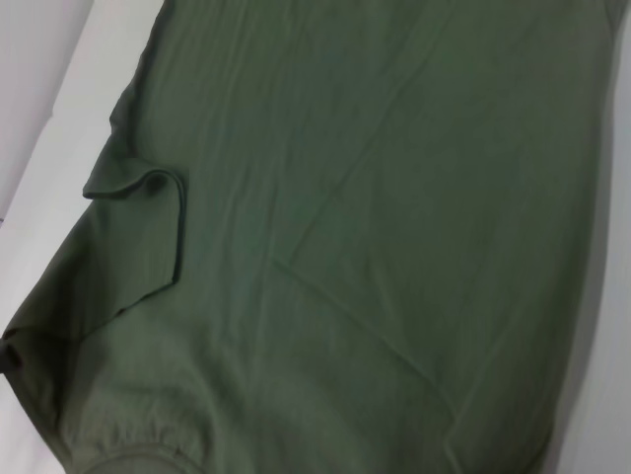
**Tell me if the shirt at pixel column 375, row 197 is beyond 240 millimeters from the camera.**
Yes.

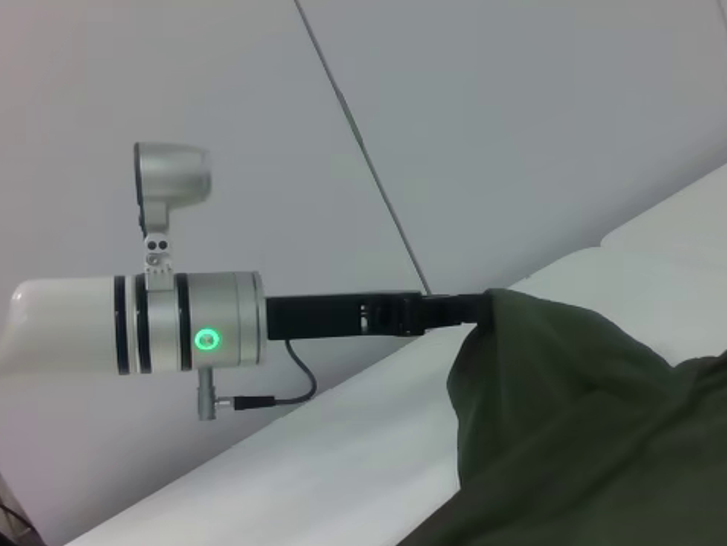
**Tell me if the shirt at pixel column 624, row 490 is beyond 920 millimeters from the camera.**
No.

